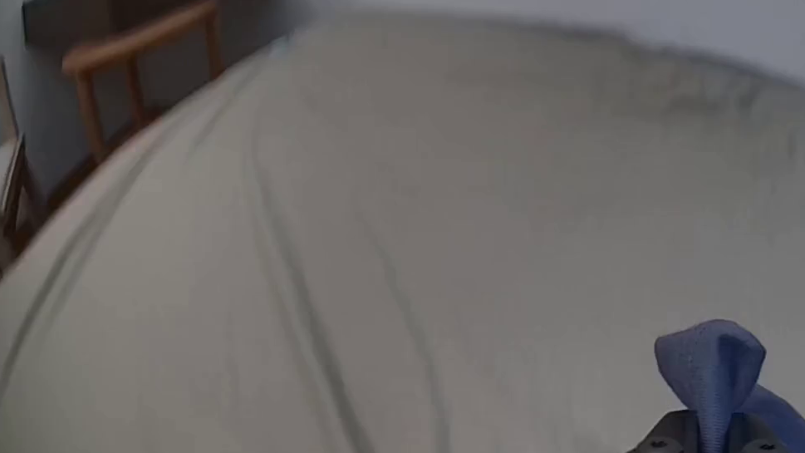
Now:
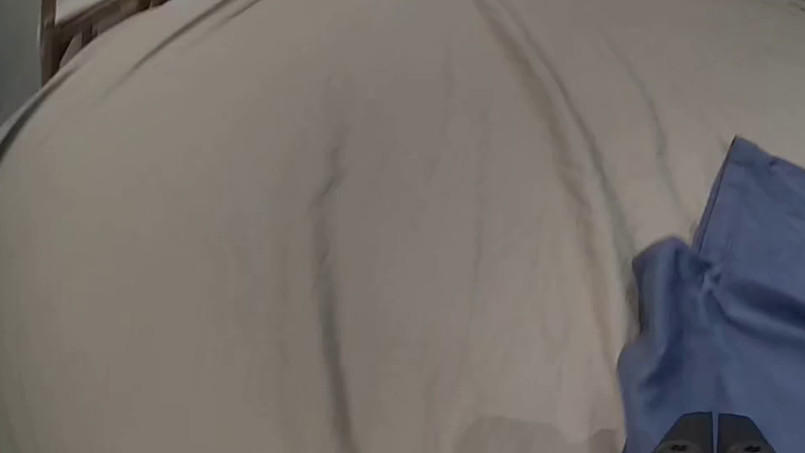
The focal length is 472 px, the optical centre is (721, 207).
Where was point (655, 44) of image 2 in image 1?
[438, 249]
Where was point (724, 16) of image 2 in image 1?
[529, 162]
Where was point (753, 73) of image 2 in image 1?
[553, 254]
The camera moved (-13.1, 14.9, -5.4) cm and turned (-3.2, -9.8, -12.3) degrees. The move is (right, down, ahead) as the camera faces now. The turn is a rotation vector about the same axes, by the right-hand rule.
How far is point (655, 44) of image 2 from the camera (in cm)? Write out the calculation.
Match in image 1: (438, 249)
Lens distortion: too large to triangulate
Depth ≈ 51.1 cm
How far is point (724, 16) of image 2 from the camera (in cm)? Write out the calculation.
Match in image 1: (529, 162)
Lens distortion: too large to triangulate
Depth ≈ 66.0 cm
